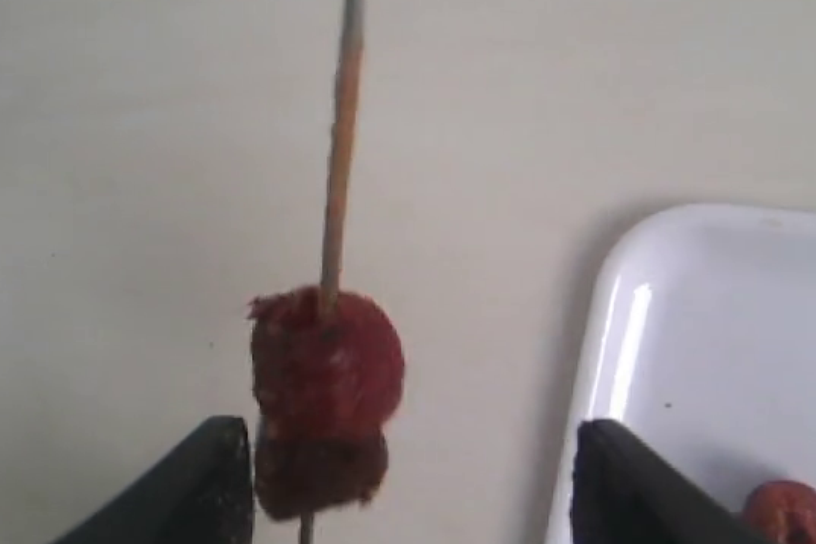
Query: Report the horizontal and vertical correction that brings the gripper in line with the skewer. [cm] Use a full sentence.
Result: Aligning the claw with the skewer in the gripper's own frame takes 2.4 cm left and 4.7 cm up.
Query: Must the end effector translate rightward to align with the tray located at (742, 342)? Answer yes or no.
Result: Yes
Query: Along the direction of approach, how far does the tray lie ahead of the tips? [cm] Use a full sentence.
Result: To be level with the tray, the gripper must still advance 9.8 cm.
Query: Report the distance the skewer lies ahead of the fingertips along the gripper's heading. [cm] Use a full sentence.
Result: Moving straight along its axis, the tool tip reaches the level of the skewer after 25.7 cm.
